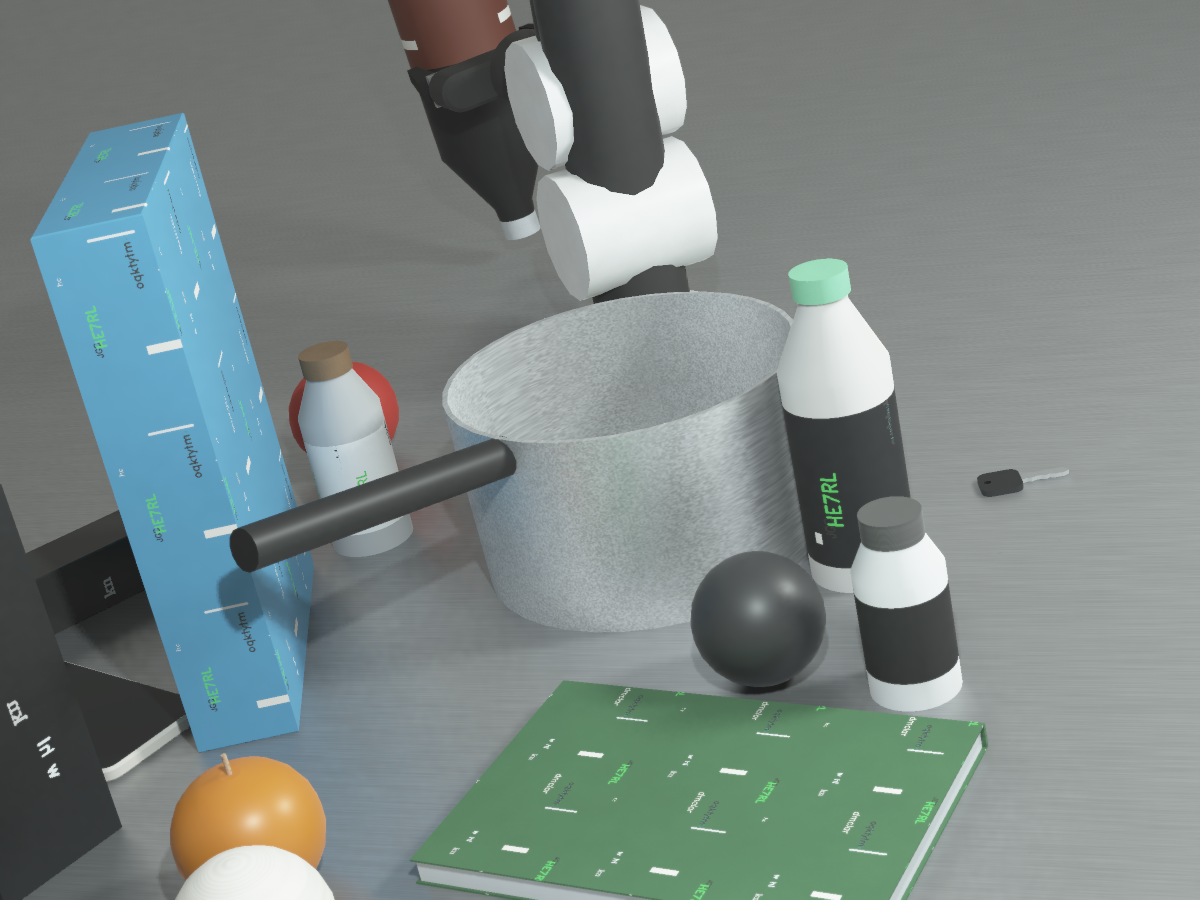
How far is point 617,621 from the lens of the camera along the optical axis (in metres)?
1.082

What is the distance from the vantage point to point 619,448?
3.394ft

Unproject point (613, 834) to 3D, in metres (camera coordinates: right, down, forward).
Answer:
(0.006, 0.169, 0.896)

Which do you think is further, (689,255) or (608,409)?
(689,255)

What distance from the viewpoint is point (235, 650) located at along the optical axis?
1.034 metres

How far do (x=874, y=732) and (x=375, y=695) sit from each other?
0.285 m

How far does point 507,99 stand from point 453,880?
708 millimetres

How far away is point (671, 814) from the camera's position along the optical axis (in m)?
0.901

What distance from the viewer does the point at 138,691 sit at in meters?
1.113

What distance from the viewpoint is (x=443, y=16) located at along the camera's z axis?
1.541 meters

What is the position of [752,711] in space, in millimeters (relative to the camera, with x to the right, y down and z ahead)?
(72, 124, 964)

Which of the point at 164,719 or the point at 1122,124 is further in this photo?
the point at 1122,124

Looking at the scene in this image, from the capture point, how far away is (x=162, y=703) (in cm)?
109.5

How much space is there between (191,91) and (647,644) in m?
1.631

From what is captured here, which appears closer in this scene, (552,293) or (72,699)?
(72,699)

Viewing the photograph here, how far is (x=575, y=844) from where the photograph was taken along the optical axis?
895 mm

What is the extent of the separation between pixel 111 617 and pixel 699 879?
503 mm
